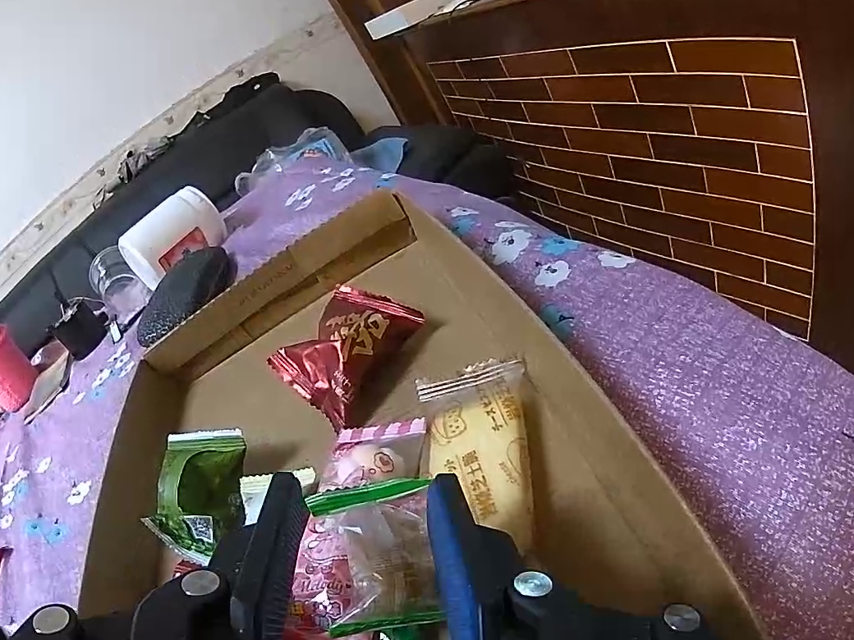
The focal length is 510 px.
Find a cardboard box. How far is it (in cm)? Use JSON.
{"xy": [616, 532], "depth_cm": 12.8}
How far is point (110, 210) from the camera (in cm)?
144.9
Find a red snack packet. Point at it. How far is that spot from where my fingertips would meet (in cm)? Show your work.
Where the fingertips would meet: pixel (364, 494), depth ≈ 12.9 cm
Red snack packet: pixel (360, 327), depth ≈ 22.5 cm
Ahead = object depth - fingertip depth = 22.5 - 12.9 = 9.6 cm
Right of the fingertips ≈ -0.1 cm
Down from the fingertips ≈ -4.9 cm
Distance = √(ahead² + right² + down²) = √(9.6² + (-0.1)² + (-4.9)²) = 10.8 cm
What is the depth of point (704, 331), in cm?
15.6
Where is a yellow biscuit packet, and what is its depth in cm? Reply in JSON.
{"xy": [479, 435], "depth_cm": 17.0}
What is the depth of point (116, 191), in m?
1.526
